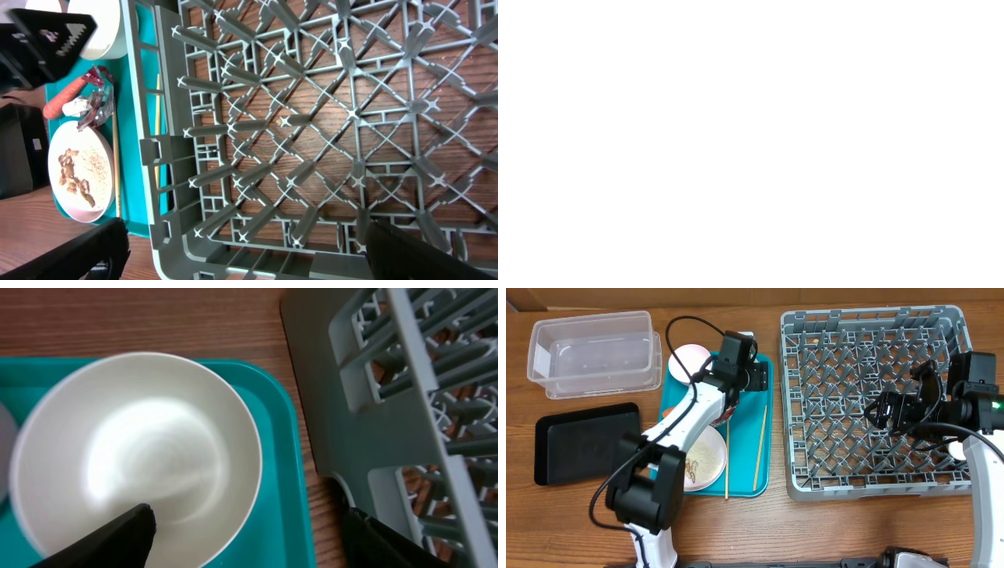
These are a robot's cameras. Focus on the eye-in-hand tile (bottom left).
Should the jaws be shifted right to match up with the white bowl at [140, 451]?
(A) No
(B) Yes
(A) No
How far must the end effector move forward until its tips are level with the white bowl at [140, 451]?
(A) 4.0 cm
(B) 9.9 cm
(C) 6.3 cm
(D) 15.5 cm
(C) 6.3 cm
